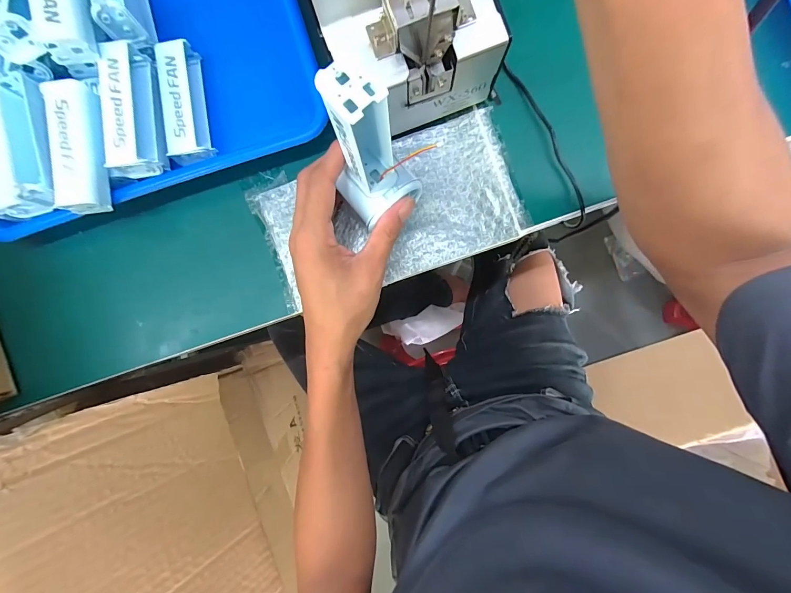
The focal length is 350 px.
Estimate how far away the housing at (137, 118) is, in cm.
30.0
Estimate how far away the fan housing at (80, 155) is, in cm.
28.8
